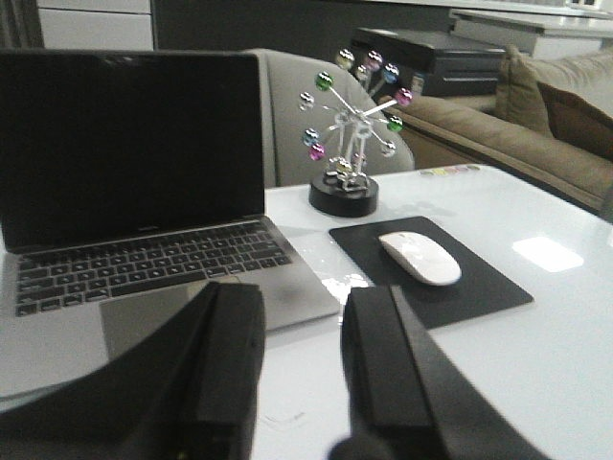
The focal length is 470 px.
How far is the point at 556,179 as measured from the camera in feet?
3.928

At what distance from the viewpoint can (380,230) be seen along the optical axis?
64.2cm

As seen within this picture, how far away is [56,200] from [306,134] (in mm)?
310

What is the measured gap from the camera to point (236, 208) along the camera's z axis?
61.3 centimetres

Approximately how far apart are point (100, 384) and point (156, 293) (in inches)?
16.49

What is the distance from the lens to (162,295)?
18.38 inches

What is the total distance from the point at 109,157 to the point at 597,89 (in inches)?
72.38

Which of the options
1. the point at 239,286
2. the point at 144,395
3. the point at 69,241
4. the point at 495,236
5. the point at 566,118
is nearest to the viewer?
the point at 144,395

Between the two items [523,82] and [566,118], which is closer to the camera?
[566,118]

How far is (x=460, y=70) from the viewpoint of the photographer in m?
1.833

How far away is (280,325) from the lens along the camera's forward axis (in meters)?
0.444

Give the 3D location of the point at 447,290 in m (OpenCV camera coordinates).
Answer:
(0.158, 0.092, 0.530)

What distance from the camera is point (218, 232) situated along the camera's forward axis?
0.584m

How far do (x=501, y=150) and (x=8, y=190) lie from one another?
120.5cm

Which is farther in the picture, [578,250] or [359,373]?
[578,250]

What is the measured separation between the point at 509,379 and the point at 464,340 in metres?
0.054

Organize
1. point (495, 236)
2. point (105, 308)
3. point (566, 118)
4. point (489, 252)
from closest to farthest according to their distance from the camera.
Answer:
point (105, 308) → point (489, 252) → point (495, 236) → point (566, 118)

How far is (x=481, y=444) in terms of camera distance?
6.5cm

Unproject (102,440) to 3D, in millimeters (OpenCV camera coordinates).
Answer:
(-25, 29, 59)

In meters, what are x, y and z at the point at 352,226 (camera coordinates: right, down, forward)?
(0.063, 0.025, 0.645)

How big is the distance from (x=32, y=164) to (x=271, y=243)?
0.889 ft

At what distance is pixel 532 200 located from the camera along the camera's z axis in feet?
2.585
